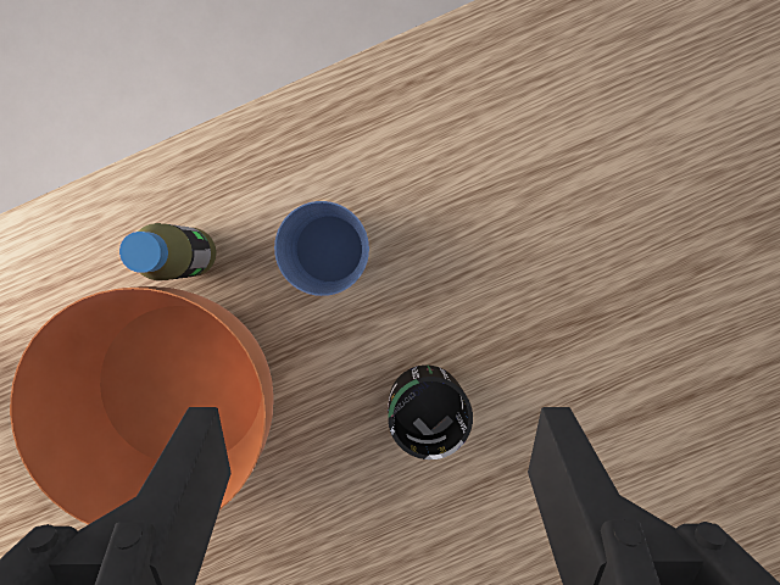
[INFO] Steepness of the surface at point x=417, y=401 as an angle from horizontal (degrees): 0
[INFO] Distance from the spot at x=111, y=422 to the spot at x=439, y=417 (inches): 12.2
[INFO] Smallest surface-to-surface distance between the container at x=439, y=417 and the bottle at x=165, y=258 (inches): 7.9
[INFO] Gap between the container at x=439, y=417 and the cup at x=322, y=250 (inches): 3.8
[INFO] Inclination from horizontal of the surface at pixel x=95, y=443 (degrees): 65
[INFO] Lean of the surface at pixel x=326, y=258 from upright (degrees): 90
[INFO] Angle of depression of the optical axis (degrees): 85
